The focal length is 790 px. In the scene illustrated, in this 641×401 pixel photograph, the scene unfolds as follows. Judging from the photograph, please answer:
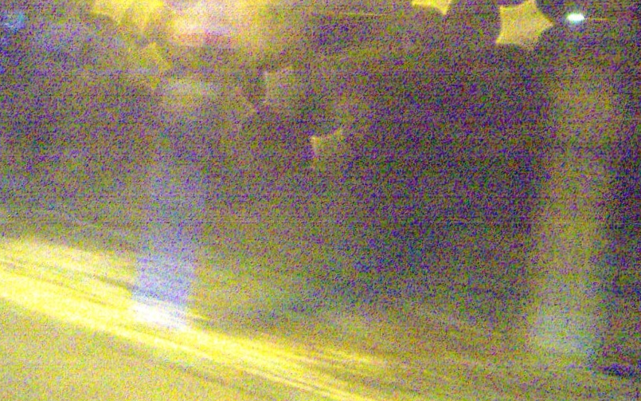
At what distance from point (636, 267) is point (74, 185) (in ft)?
34.0

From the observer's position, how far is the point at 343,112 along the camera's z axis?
13.8 m

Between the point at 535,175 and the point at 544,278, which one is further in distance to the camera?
the point at 535,175

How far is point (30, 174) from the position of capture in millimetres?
17797

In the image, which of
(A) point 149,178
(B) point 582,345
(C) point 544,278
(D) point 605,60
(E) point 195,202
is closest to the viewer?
(D) point 605,60

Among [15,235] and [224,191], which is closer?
[15,235]

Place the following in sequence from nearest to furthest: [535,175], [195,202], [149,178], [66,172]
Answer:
1. [535,175]
2. [195,202]
3. [149,178]
4. [66,172]

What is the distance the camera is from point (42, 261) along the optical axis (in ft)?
26.4

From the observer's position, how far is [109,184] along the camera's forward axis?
14.7 m

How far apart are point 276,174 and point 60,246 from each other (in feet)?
14.6

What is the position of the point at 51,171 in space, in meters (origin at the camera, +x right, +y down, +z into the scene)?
(-6.12, -0.62, 17.25)

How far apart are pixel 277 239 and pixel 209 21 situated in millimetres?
5417

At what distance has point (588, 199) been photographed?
23.3 ft

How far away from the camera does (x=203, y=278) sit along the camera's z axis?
8923 mm

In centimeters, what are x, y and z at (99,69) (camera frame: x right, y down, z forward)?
(-902, -513, 3108)

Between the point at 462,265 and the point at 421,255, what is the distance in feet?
1.67

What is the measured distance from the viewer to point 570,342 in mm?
7112

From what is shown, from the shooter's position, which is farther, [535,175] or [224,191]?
[224,191]

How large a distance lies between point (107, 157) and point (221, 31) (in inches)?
453

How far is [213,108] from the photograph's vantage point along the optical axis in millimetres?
5880

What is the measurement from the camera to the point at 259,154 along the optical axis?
45.8 feet

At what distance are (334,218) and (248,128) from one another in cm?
444

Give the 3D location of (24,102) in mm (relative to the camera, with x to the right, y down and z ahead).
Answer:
(-10996, -3484, 27920)
